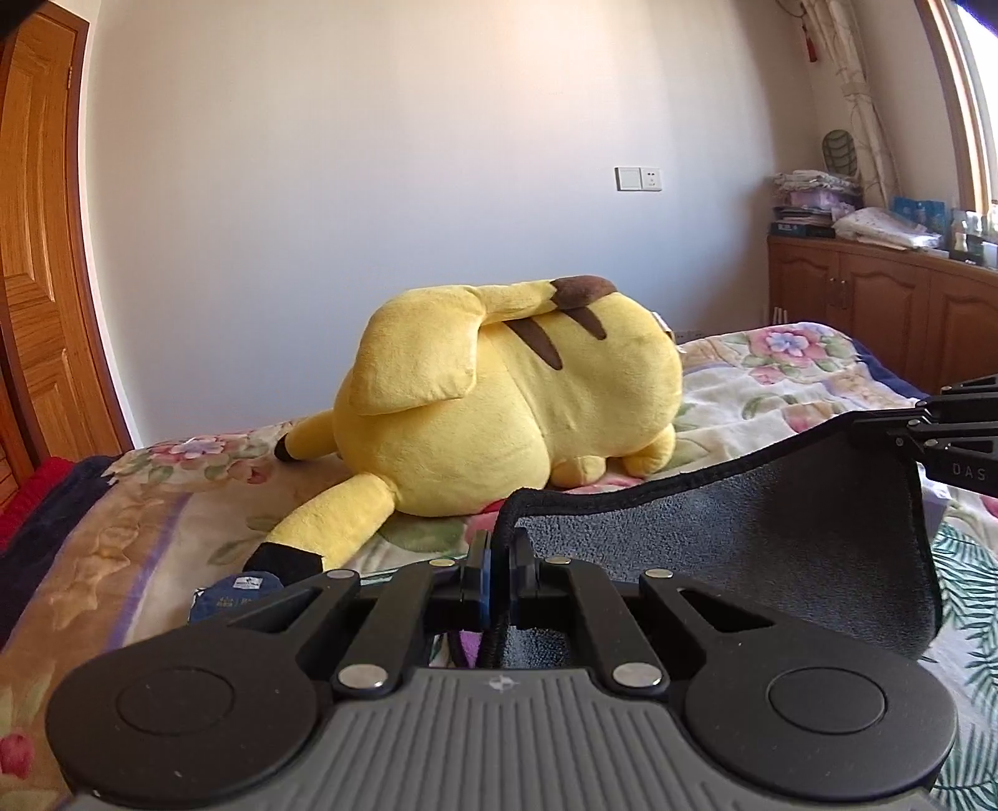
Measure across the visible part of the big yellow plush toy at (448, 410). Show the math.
True size ≈ 22.2 cm
Endpoints: (412, 289), (479, 511)
Apparent size = √((479 - 412)² + (511 - 289)²) = 232 px
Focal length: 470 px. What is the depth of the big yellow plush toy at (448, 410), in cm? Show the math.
Distance = focal length × true size / apparent size = 470 × 22.2 / 232 = 45.0 cm
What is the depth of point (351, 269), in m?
1.281
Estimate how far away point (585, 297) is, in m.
0.463
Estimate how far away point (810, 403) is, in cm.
57.1
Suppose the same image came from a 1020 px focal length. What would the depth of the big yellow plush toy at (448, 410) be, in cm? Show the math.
Distance = focal length × true size / apparent size = 1020 × 22.2 / 232 = 97.6 cm
